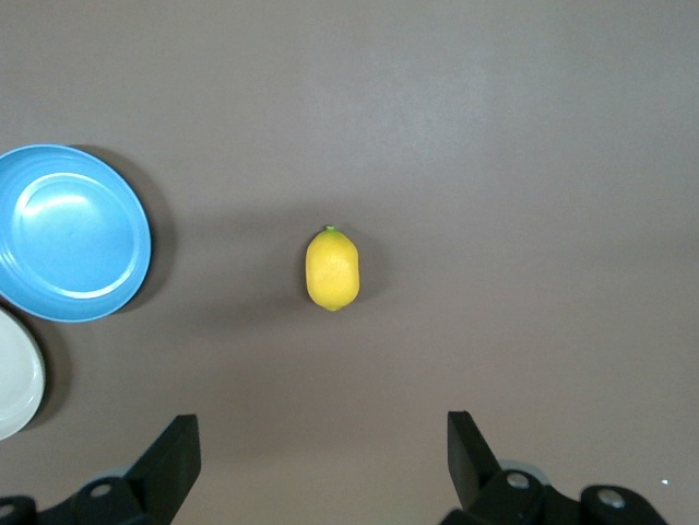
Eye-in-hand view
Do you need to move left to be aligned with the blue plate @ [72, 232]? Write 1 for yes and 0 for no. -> 1
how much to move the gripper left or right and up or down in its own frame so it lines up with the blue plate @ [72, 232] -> left by 0.304 m, up by 0.059 m
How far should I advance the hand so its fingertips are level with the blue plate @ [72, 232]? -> 0.325 m
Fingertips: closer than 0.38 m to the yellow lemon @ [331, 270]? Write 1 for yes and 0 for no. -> 1
